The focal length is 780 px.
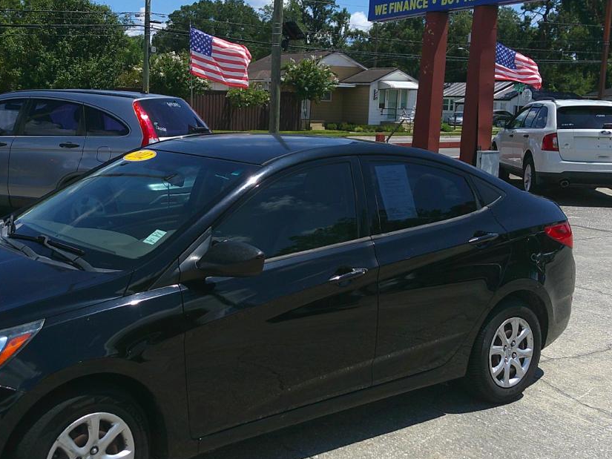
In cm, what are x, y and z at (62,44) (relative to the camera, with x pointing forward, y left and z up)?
(4518, 1458, 1113)

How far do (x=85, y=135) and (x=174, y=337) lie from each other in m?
5.73

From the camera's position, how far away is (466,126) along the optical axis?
13.3 metres

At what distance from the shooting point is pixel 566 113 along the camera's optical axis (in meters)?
13.3

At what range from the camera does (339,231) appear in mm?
3922

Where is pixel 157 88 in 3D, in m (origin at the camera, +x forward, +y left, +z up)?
(44.55, 8.65, 8.23)

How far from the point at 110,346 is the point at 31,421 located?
397 mm

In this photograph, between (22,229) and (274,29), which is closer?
(22,229)

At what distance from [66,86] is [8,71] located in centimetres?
512

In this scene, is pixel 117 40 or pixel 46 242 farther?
pixel 117 40

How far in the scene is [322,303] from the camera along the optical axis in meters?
3.72

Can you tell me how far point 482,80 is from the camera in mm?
13034

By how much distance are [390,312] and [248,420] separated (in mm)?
947

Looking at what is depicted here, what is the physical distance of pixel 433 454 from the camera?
4042 mm

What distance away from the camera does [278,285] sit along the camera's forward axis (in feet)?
11.7

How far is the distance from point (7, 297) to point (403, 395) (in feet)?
8.56

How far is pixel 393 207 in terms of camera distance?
420cm

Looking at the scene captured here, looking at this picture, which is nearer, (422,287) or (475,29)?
(422,287)

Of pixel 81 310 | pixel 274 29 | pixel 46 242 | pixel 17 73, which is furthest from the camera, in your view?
pixel 17 73

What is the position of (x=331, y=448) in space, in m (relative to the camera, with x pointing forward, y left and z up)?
(4.03, -0.13, -1.11)

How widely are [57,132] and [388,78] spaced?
174ft

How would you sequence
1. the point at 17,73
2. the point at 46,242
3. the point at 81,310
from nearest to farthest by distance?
1. the point at 81,310
2. the point at 46,242
3. the point at 17,73

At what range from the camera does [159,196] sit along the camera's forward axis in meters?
3.85
